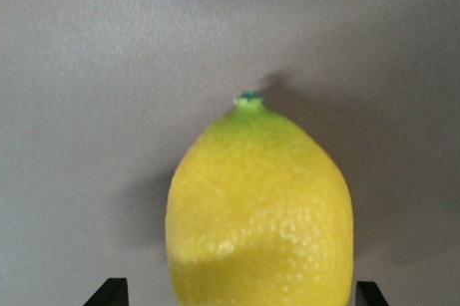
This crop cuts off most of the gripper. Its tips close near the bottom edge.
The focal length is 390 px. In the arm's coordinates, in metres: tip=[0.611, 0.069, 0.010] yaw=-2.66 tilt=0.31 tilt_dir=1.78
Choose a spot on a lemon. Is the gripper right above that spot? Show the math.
Lemon: at (257, 229)
Where the gripper would land: (247, 274)
Gap right in the image ≈ 0.013 m
Gap up in the image ≈ 0.062 m
Image right, in the arm's axes = (cos(yaw), sin(yaw)) = (cos(-2.66), sin(-2.66)) = (-0.886, -0.463)
Image up, in the arm's axes = (-sin(yaw), cos(yaw)) = (0.463, -0.886)
Move = gap right · image right + gap up · image up = 0.013 · (-0.886, -0.463) + 0.062 · (0.463, -0.886) = (0.017, -0.061) m
Goal = tip + move = (0.611, 0.069) + (0.017, -0.061) = (0.628, 0.008) m
Length of the move = √(0.017² + (-0.061)²) = 0.063 m
Lined up (within 0.02 m)? 0.063 ≥ 0.02, so no
